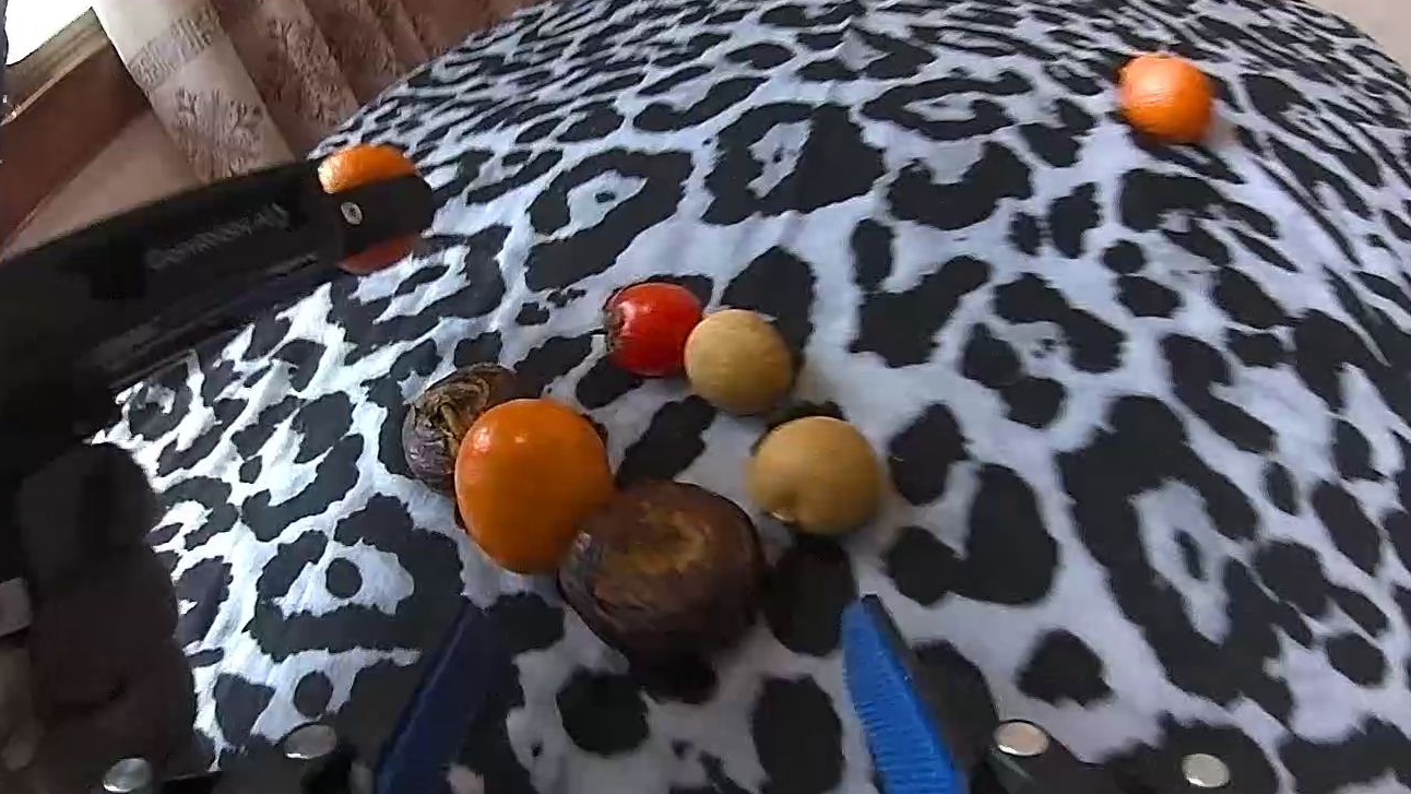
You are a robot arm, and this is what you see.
Input: How much jaw opening does the dark brown wrinkled fruit at (664, 572) require?
Output: 0.040 m.
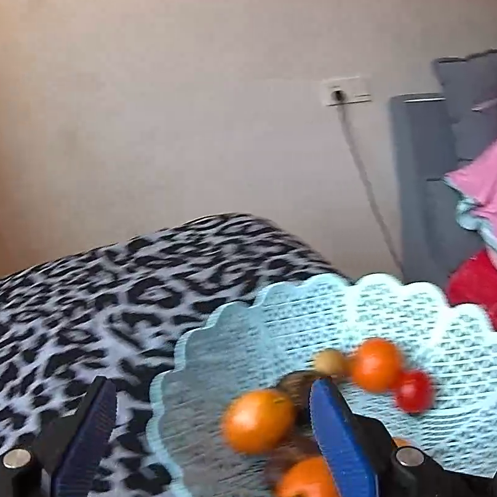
Input: How much jaw opening does the smoother orange at (256, 422) require?
Output: 0.043 m.
